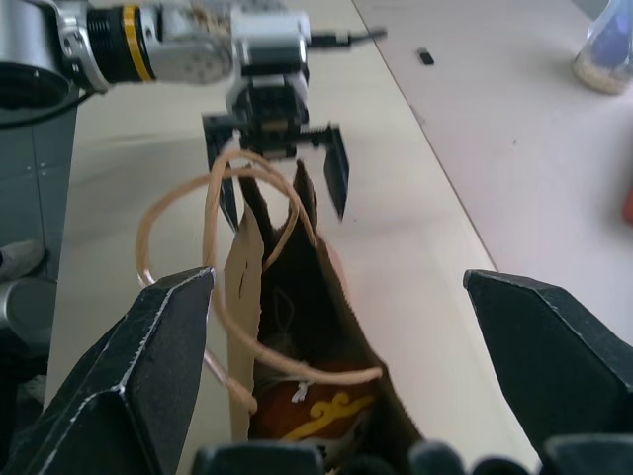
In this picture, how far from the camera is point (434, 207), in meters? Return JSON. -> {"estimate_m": 0.391}
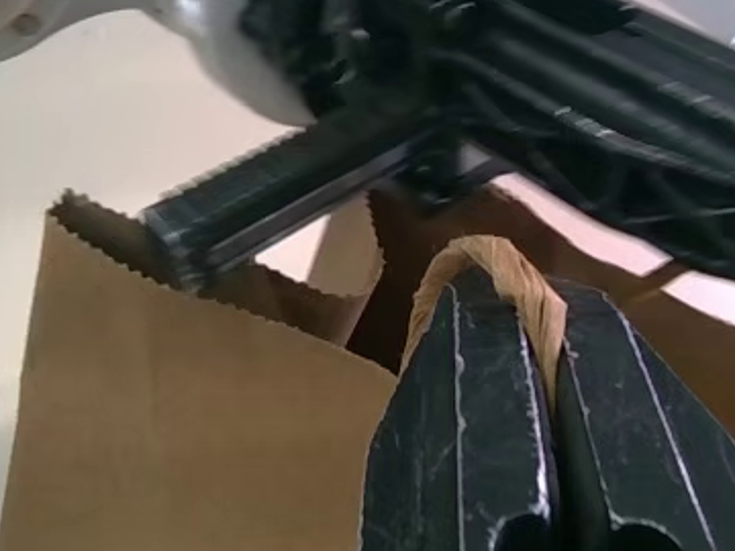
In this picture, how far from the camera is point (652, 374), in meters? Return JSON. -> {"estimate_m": 0.070}
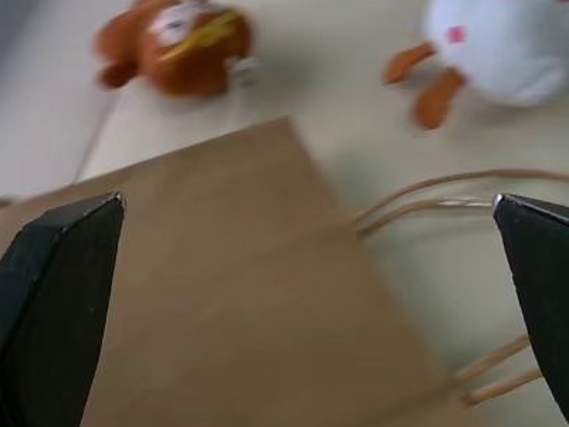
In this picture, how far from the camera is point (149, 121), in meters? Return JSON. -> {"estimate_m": 0.310}
